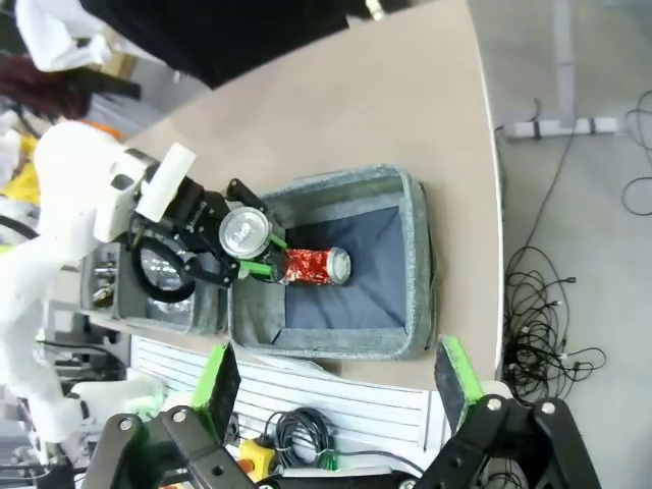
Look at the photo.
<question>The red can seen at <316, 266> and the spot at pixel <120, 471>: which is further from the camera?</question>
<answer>the red can seen at <316, 266></answer>
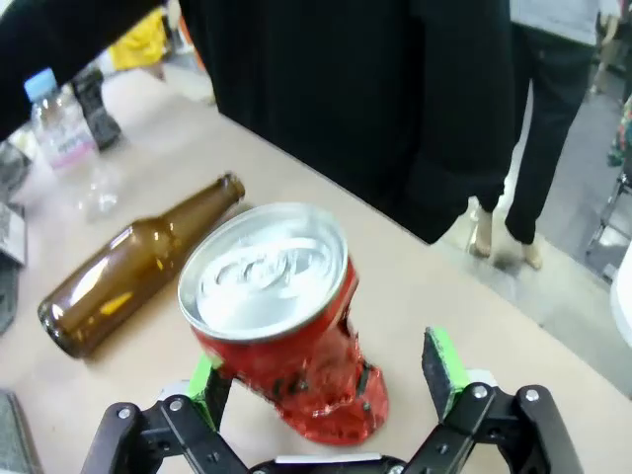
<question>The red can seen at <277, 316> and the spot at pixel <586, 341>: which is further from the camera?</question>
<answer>the spot at pixel <586, 341></answer>
